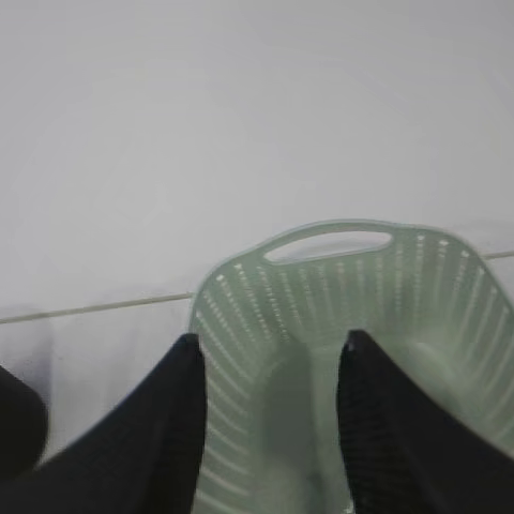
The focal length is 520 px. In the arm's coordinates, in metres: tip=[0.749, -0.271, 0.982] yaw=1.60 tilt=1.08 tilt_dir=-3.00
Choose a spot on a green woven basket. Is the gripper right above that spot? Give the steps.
Green woven basket: pixel (273, 321)
Going straight down, the gripper lands at: (341, 504)
Offset right in the picture ≈ -0.028 m
Offset up in the picture ≈ 0.095 m
Picture right, in the arm's axes = (cos(yaw), sin(yaw)) = (cos(1.60), sin(1.60)) = (-0.029, 1.000)
Picture up, in the arm's axes = (-sin(yaw), cos(yaw)) = (-1.000, -0.029)
Move = offset right * picture right + offset up * picture up = -0.028 * (-0.029, 1.000) + 0.095 * (-1.000, -0.029) = (-0.094, -0.031) m
New position = tip + move = (0.749, -0.271) + (-0.094, -0.031) = (0.655, -0.302) m
Length of the move = sqrt((-0.094)^2 + (-0.031)^2) = 0.099 m
Lined up (within 0.02 m)? 0.099 >= 0.02, so no
